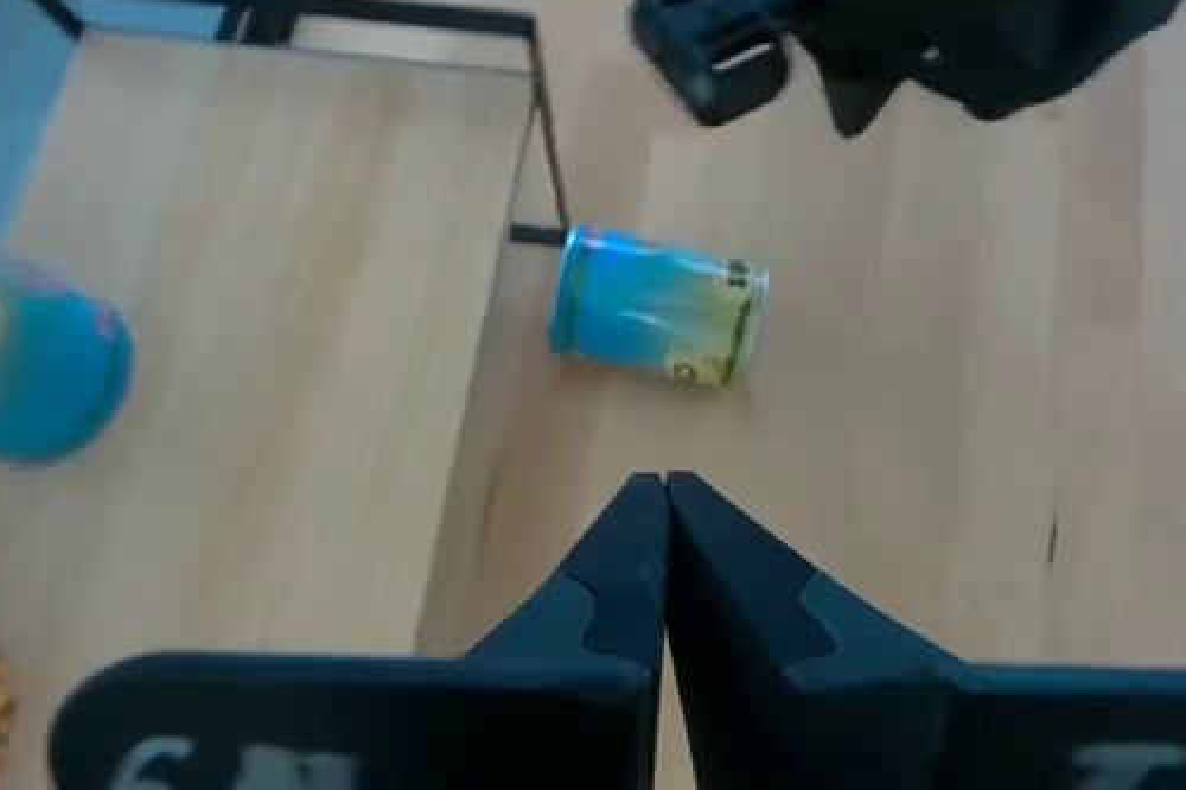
The true width of the can seen at x=660, y=304 is 6.1 centimeters.
Measured along its longest side, the can seen at x=660, y=304 is about 9.8 centimeters.
Along the camera's viewing axis, the can seen at x=660, y=304 is 36.7 centimeters out.
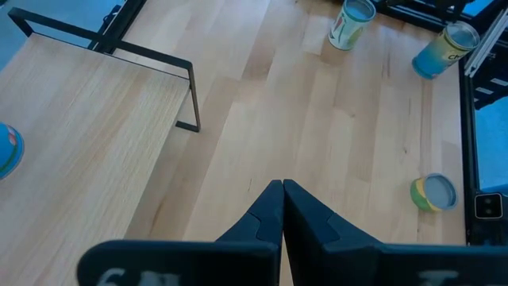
The true width of the blue can seen at x=457, y=40 is 6.2 centimeters.
Along the camera's viewing axis, the blue can seen at x=457, y=40 is 48.7 centimeters out.
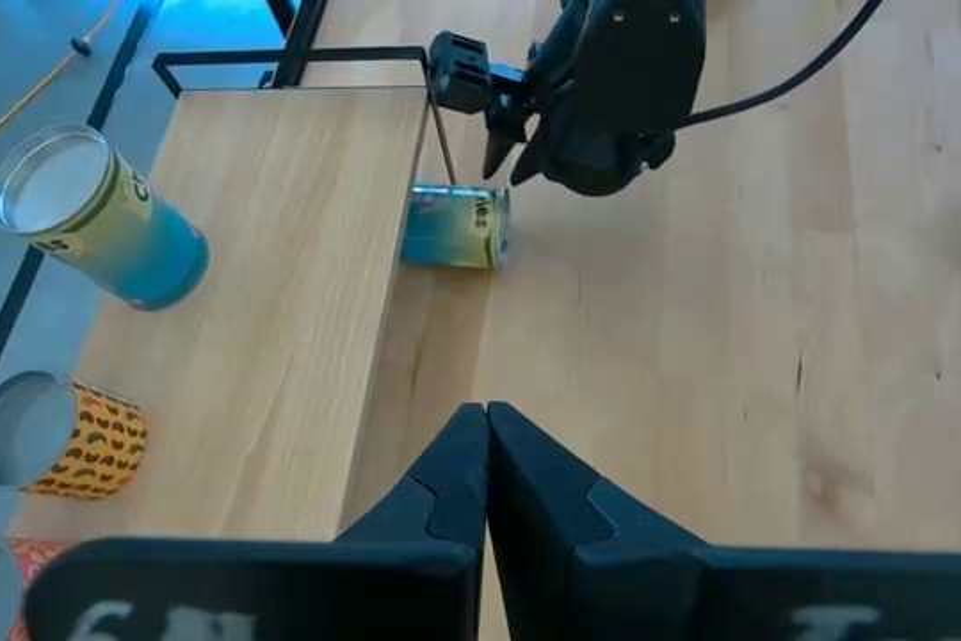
Along the camera's viewing axis, the can seen at x=72, y=202 is 28.7 centimeters out.
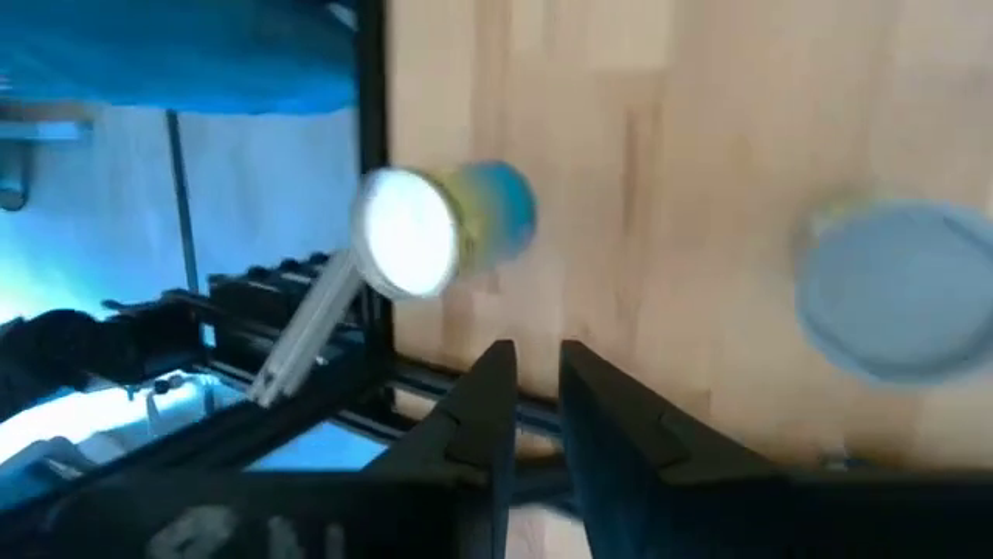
Along the camera's viewing axis, the can seen at x=442, y=224 is 23.6 centimeters out.
